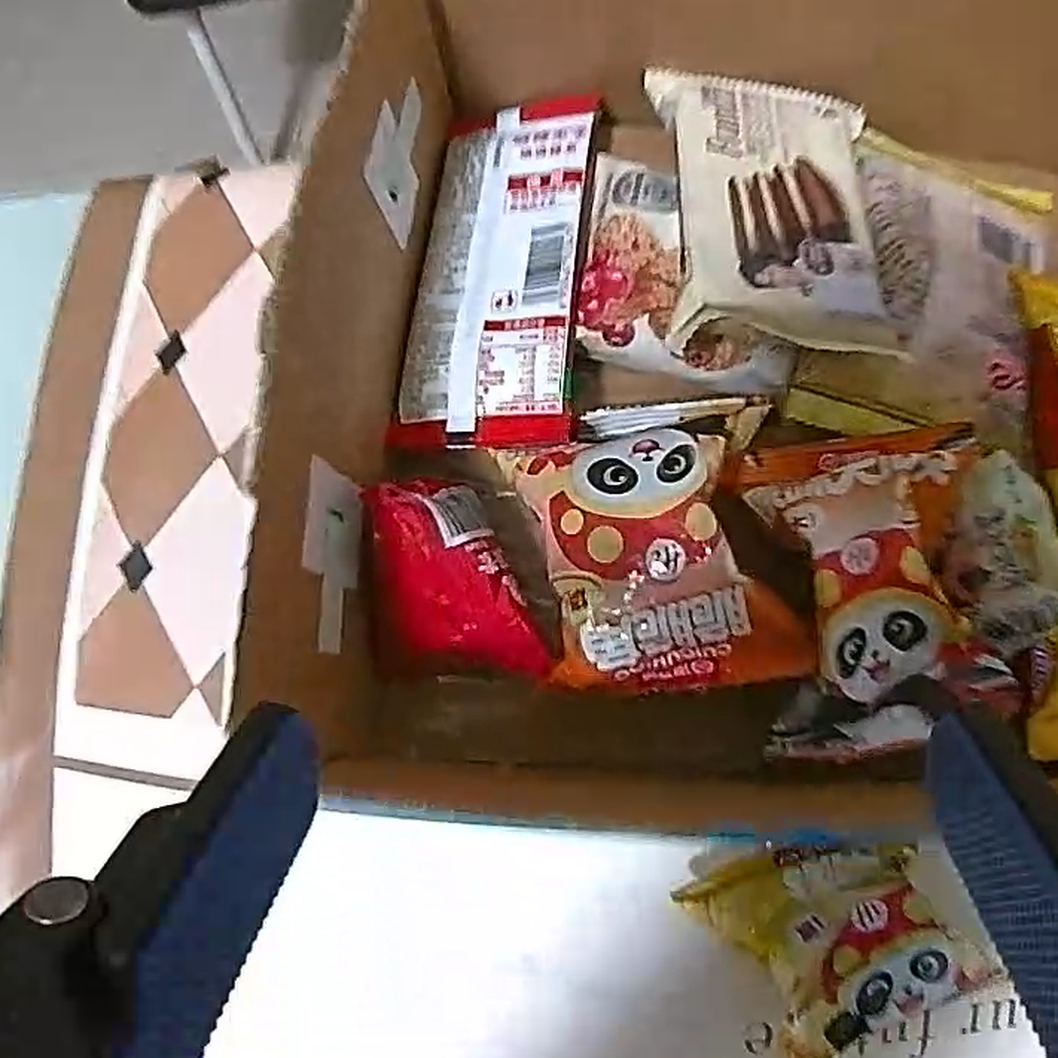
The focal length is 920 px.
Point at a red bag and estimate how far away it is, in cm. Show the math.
Pixel: (448, 582)
Edges: (450, 485), (468, 668)
Apparent size = sqrt((468 - 450)**2 + (668 - 485)**2) = 184 px
Physical size ~ 5.3 cm
Distance = focal length * physical size / apparent size = 920 * 5.3 / 184 = 26.5 cm
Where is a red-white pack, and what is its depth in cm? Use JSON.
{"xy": [500, 284], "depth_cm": 29.1}
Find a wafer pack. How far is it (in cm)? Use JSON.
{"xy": [776, 210], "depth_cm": 27.1}
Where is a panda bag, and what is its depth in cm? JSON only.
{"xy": [656, 567], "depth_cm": 24.2}
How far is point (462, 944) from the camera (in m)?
0.26
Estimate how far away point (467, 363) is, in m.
0.28
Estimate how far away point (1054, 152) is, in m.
0.32
